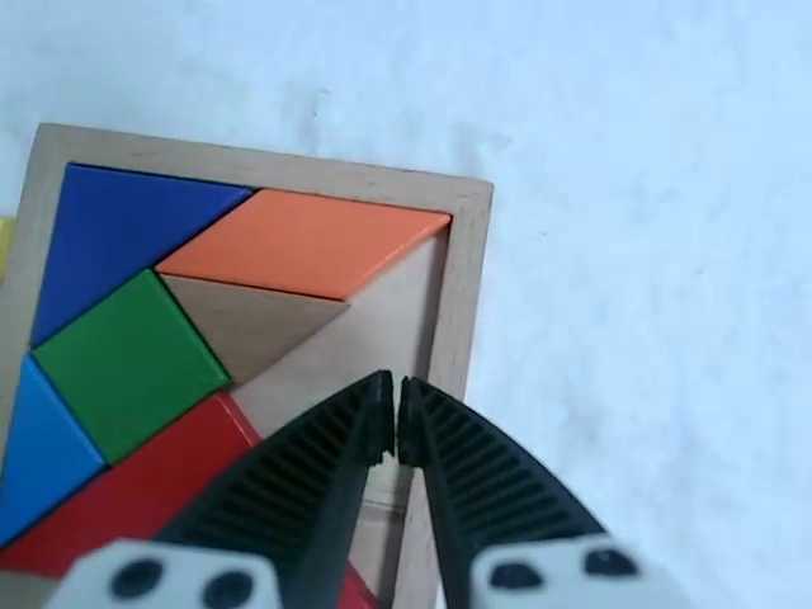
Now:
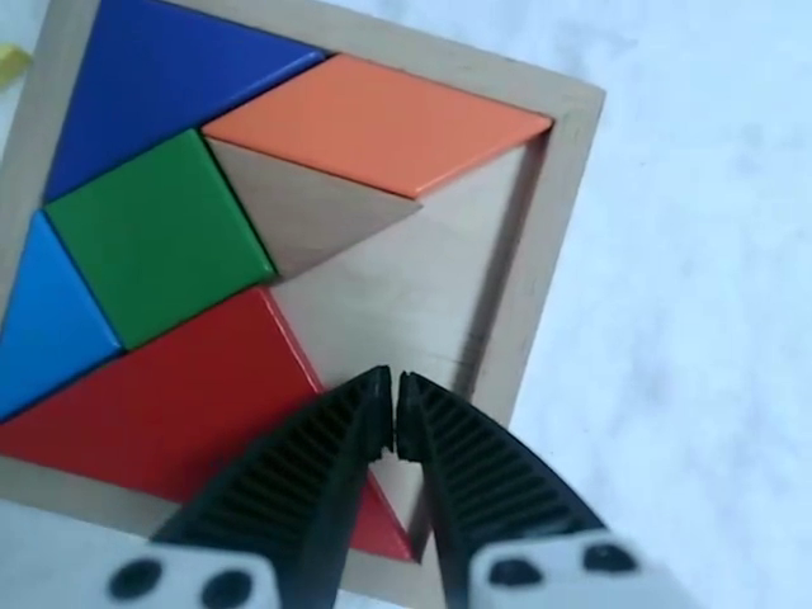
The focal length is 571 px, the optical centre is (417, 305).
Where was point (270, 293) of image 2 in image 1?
[230, 398]
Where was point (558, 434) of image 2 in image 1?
hidden
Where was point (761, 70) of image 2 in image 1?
[634, 140]
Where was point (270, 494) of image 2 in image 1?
on the gripper
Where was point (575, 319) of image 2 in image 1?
[503, 382]
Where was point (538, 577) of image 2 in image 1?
on the gripper
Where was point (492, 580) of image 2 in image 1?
on the gripper
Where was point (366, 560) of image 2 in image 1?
out of view
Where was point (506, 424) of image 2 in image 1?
hidden
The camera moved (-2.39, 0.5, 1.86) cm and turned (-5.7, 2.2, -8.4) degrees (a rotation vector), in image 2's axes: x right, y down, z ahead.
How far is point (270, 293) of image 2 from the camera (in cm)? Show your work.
In image 1: (230, 398)
Lens distortion: small
Without the rotation = (230, 398) rotated by (5.7, -2.2, 8.4) degrees = (200, 312)
Shift in x = 200 - 270 = -70 px
Pixels from centre = 200 - 417 = -217 px
Depth = (focal length * move right - pixels from centre * move ahead) / shift = (571 * (-2.39) - (-217) * 1.86) / (-70) = (-1364.69 - (-403.62)) / (-70) = -961.07 / (-70) = 13.7 cm
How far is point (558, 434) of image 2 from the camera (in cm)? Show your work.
In image 1: hidden, so can't triangulate
Depth by eye: about 14.2 cm
